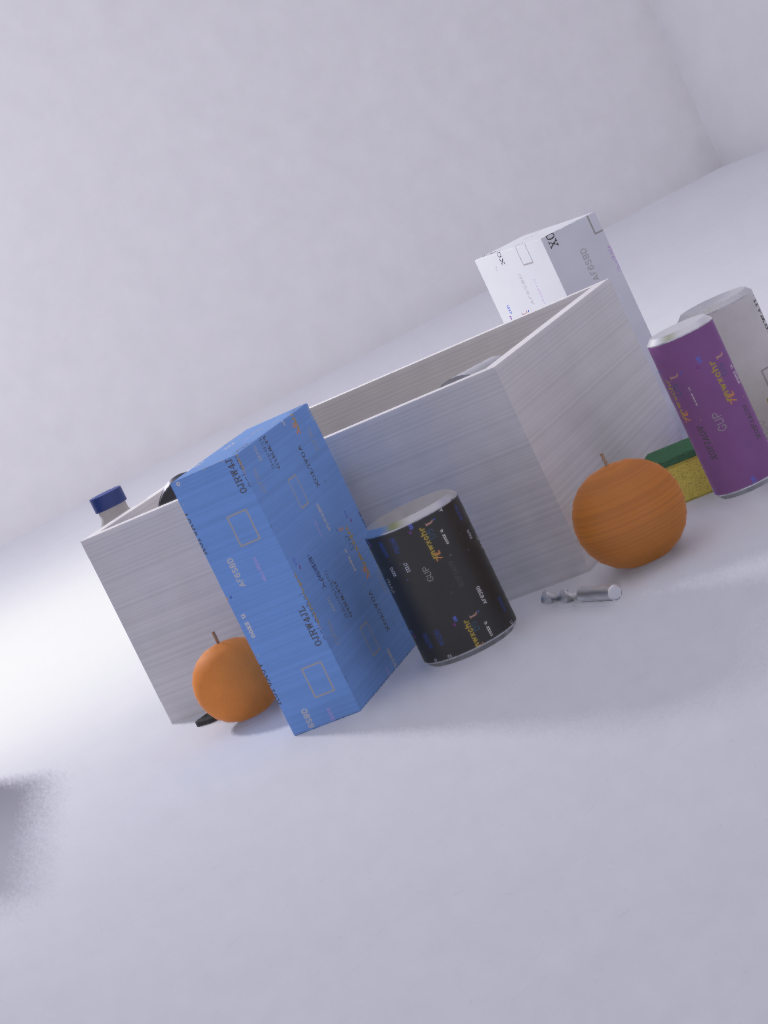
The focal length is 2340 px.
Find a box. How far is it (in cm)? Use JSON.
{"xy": [296, 568], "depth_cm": 164.6}
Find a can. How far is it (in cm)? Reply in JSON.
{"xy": [440, 578], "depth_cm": 164.8}
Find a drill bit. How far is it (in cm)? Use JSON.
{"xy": [583, 594], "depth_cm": 164.5}
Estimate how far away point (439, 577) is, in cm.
164.7
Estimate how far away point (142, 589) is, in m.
1.903
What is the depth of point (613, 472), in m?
1.660
